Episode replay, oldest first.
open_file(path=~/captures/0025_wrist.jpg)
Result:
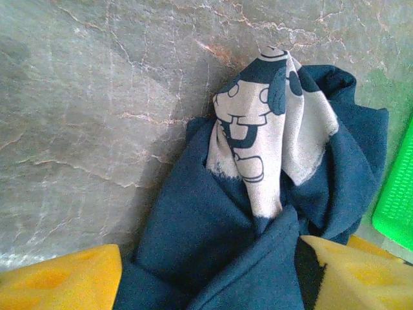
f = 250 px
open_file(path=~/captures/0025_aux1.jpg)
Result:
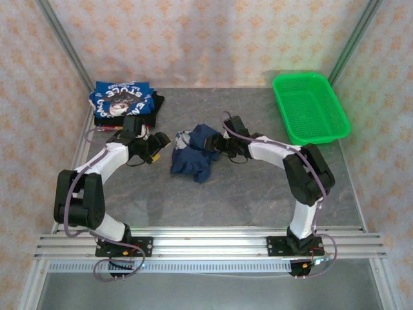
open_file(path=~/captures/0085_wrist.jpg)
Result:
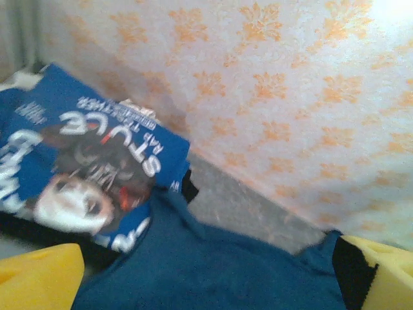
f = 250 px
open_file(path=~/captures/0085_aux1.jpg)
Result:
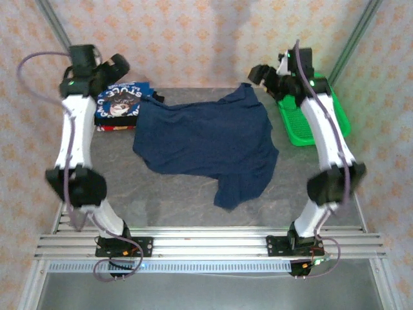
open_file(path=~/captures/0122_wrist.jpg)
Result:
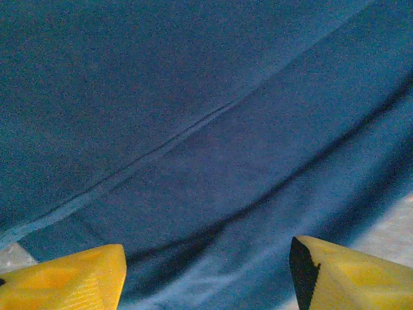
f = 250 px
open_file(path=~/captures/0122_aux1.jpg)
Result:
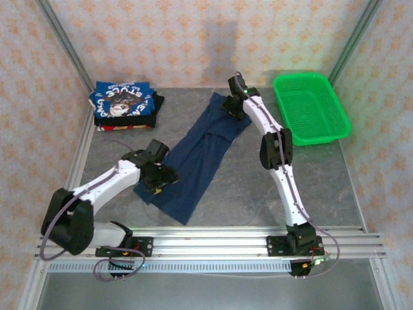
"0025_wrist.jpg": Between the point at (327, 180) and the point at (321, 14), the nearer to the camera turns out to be the point at (327, 180).
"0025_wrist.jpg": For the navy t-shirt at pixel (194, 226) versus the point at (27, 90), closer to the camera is the point at (27, 90).
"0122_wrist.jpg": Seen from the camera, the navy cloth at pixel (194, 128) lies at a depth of 130 mm.
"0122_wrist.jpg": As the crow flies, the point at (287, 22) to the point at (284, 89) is 32 mm.
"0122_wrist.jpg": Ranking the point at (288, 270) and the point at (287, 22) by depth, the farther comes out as the point at (288, 270).
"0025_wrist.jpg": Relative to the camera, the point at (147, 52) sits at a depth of 143 mm.
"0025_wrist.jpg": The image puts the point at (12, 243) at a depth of 126 mm.
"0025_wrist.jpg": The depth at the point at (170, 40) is 150 mm.
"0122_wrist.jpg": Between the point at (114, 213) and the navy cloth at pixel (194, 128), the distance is 62 mm.
